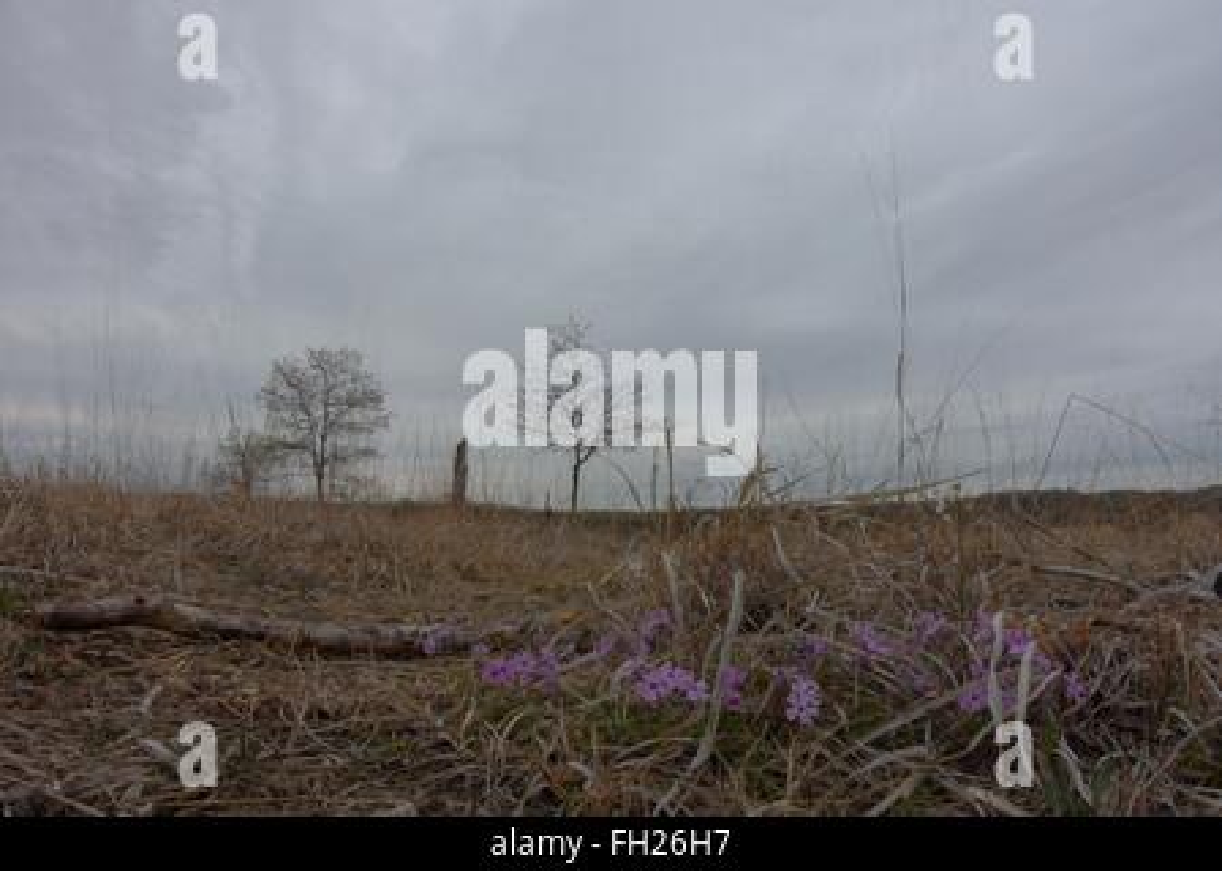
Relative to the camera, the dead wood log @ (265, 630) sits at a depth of 226.0 cm.
